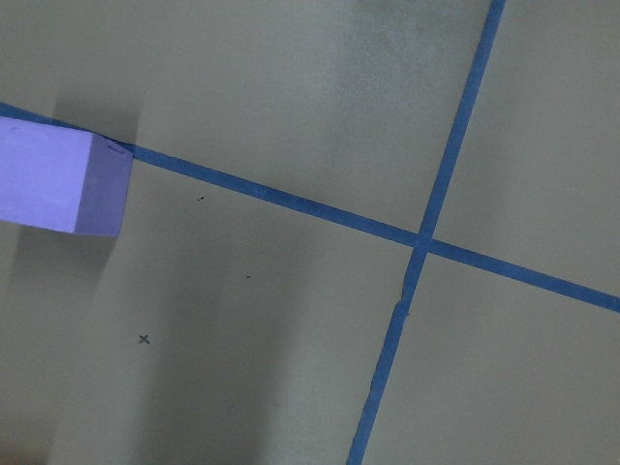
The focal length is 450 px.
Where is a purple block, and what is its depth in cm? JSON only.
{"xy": [63, 176], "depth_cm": 26.1}
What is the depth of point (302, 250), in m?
0.320
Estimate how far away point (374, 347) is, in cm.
31.8
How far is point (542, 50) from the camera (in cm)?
32.6
